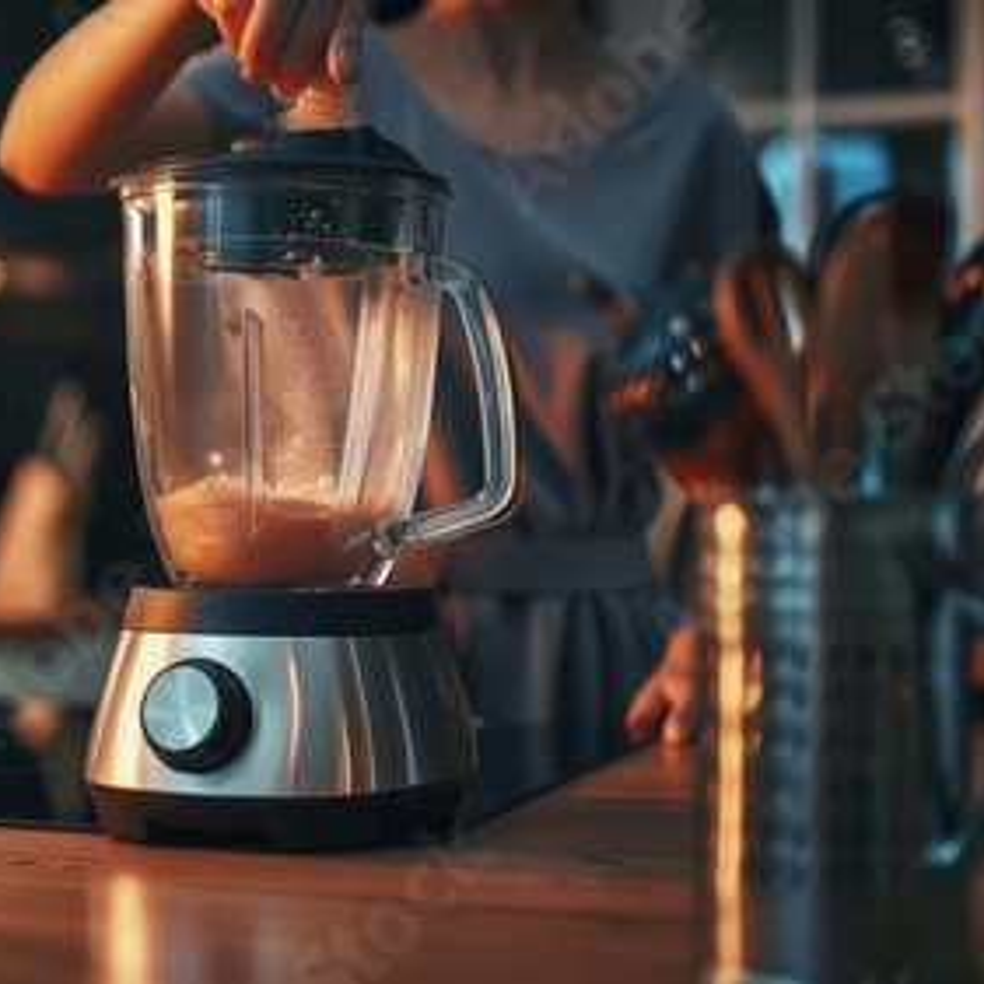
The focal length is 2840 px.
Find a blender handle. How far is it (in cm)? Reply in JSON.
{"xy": [492, 421], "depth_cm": 157.0}
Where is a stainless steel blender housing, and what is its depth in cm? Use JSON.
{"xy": [281, 716], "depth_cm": 148.5}
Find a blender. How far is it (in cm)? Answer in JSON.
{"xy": [295, 499], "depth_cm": 161.9}
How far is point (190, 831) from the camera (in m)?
1.538
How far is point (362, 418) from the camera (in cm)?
165.6
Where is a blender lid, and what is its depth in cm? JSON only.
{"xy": [299, 159], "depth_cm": 154.3}
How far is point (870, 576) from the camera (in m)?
1.194
